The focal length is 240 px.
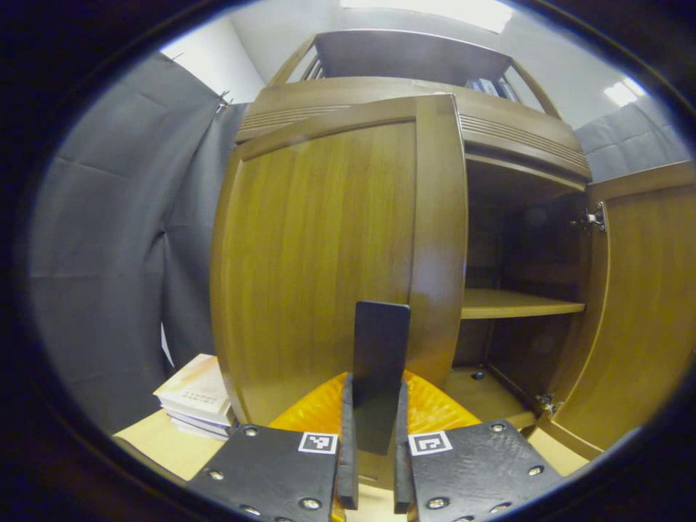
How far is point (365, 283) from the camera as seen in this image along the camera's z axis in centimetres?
17.2

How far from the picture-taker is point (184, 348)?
775mm

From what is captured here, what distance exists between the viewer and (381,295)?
16.6 cm

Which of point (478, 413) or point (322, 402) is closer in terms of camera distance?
point (322, 402)

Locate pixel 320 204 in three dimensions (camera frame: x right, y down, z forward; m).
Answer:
(-0.024, -0.055, 0.191)

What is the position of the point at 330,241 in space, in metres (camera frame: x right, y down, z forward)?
(-0.014, -0.017, 0.185)

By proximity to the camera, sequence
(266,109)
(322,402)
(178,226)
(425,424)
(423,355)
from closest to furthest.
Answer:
1. (425,424)
2. (322,402)
3. (423,355)
4. (266,109)
5. (178,226)

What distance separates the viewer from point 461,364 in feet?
1.95

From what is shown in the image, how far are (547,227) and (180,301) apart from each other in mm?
1255

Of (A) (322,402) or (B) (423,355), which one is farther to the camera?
(B) (423,355)

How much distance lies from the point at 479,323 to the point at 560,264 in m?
0.35

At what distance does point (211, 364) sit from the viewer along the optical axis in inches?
20.74

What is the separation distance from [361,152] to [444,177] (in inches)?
3.01

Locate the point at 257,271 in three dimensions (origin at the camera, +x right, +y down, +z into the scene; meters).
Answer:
(-0.088, 0.011, 0.212)

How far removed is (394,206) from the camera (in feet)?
0.55

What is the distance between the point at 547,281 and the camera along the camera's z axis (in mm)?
358

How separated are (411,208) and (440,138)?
0.07 metres

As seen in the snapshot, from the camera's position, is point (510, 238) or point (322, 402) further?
point (510, 238)

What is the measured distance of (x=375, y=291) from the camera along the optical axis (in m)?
0.17

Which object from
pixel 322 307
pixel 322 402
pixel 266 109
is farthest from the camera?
pixel 266 109

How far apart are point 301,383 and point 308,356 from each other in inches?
1.48

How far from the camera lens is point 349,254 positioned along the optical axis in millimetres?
179

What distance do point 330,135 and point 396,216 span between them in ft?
0.38
